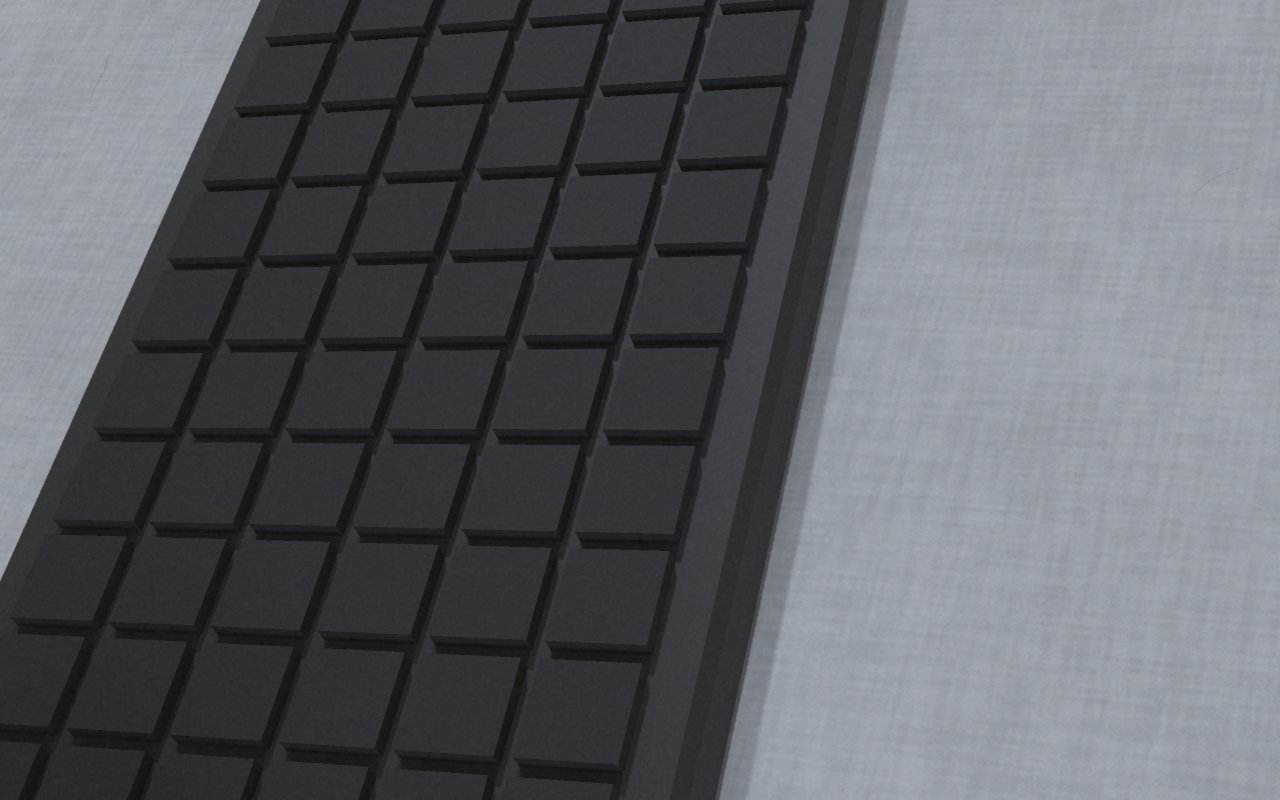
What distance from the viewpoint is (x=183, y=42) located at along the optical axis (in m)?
0.450

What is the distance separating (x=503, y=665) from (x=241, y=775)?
0.138ft

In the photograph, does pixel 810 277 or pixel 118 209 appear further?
pixel 118 209

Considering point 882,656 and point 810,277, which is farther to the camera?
point 810,277

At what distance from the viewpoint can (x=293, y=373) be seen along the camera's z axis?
1.169ft

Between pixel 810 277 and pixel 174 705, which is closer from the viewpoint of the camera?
pixel 174 705

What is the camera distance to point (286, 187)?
38.9 cm

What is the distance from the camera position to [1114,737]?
0.289 metres

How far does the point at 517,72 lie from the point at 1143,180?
0.377 feet

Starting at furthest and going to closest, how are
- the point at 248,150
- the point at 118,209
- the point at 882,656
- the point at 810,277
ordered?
the point at 118,209
the point at 248,150
the point at 810,277
the point at 882,656

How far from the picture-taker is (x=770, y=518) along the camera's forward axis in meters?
0.324

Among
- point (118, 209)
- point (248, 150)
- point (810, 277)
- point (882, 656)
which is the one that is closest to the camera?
point (882, 656)

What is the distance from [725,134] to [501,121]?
1.74 inches

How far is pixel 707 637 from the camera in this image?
0.991 feet

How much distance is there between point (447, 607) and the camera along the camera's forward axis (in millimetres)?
315

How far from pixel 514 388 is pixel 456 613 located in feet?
0.138

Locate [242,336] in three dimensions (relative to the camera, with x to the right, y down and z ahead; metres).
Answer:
(-0.069, -0.011, 0.364)

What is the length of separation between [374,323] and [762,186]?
70mm

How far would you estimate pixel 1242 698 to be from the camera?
287 mm

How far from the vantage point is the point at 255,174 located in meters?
0.390

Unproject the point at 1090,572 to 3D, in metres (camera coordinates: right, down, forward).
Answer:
(0.066, 0.025, 0.306)

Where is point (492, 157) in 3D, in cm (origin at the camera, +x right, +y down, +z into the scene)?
(-2.6, -4.3, 37.3)
